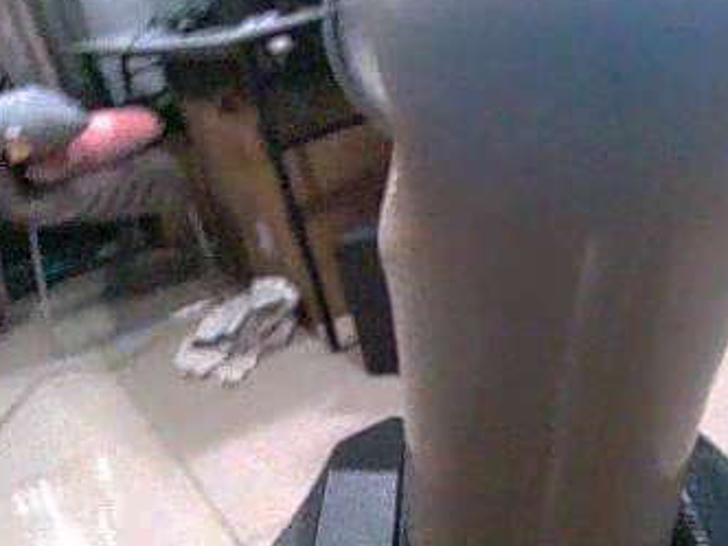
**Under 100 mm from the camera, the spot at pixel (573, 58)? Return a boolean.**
True

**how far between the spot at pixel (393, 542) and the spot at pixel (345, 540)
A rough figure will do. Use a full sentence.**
The distance separating the spot at pixel (393, 542) and the spot at pixel (345, 540) is roughly 4 mm.

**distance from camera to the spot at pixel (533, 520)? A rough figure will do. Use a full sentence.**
The spot at pixel (533, 520) lies at roughly 57 mm from the camera.

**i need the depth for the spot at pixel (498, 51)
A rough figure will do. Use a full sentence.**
The spot at pixel (498, 51) lies at roughly 60 mm from the camera.

